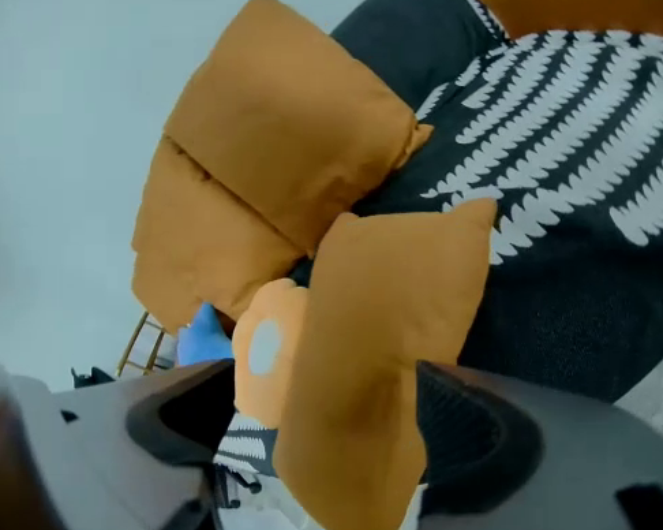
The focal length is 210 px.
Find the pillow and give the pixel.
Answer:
(379, 355)

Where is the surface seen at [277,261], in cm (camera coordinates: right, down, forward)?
(-13.5, -0.9, 50.5)

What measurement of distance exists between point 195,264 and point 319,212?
14.49 inches

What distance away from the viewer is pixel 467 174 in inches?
9.53

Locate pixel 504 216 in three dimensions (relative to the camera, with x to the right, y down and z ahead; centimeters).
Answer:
(18.7, -5.2, 18.4)

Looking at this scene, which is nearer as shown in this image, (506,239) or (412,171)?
(506,239)

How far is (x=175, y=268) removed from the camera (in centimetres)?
51.3

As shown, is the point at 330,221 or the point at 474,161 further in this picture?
the point at 330,221

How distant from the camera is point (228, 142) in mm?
345

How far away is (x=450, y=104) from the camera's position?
0.32 meters

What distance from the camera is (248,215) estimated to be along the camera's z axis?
1.479ft

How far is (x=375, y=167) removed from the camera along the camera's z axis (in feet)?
1.15

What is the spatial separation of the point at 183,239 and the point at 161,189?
0.14 metres

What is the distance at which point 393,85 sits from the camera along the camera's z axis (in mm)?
342

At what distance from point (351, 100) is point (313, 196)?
0.18m

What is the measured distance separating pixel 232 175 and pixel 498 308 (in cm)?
48.4

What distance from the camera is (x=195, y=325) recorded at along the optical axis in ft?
1.87
